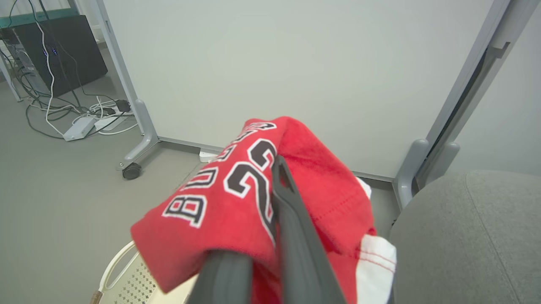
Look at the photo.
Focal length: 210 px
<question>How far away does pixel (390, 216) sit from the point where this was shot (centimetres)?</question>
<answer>65.1</answer>
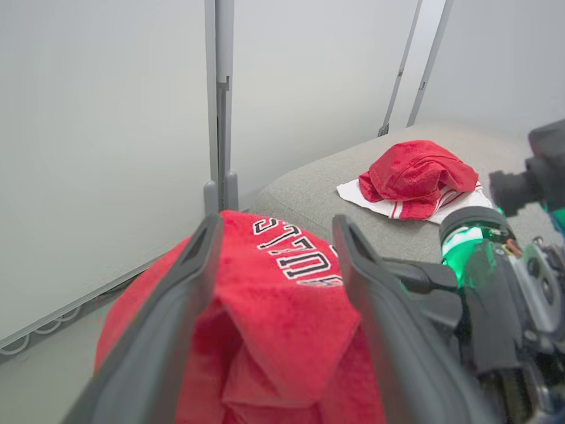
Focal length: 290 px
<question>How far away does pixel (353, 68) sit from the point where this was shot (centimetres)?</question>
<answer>107.7</answer>
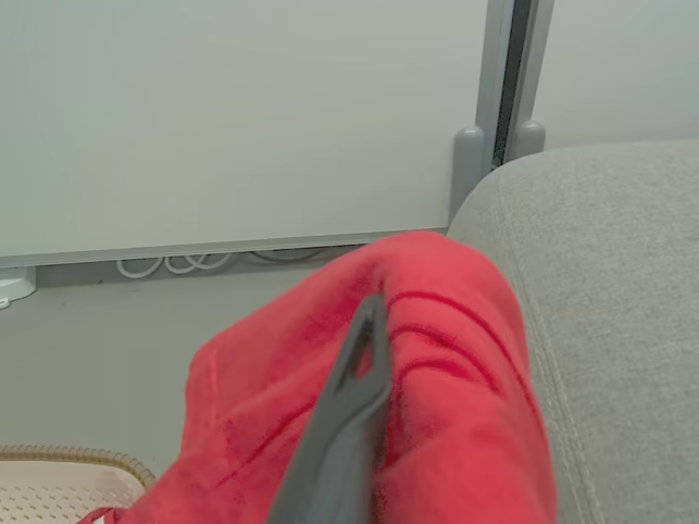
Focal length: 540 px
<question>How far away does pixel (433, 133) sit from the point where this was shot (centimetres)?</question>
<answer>68.4</answer>
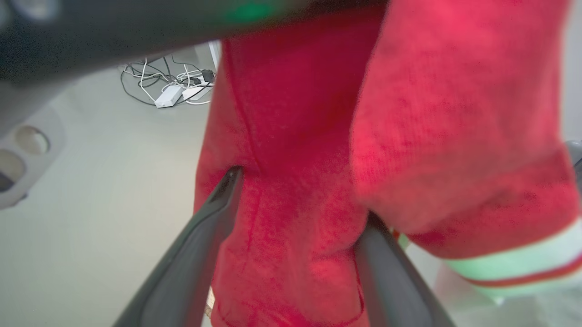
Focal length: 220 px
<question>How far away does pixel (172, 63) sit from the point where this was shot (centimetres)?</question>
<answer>154.0</answer>
